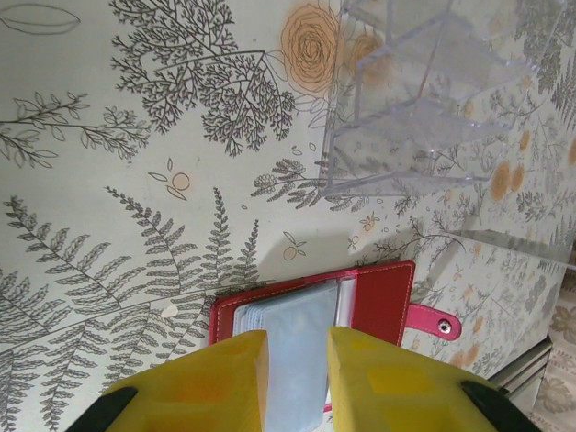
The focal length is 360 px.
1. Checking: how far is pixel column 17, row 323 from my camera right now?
12.4 centimetres
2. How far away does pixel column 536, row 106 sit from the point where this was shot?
35.3 centimetres
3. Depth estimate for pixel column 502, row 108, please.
31.0 centimetres
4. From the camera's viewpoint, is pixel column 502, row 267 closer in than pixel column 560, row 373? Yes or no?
yes
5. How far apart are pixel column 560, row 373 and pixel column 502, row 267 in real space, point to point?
41.1 centimetres
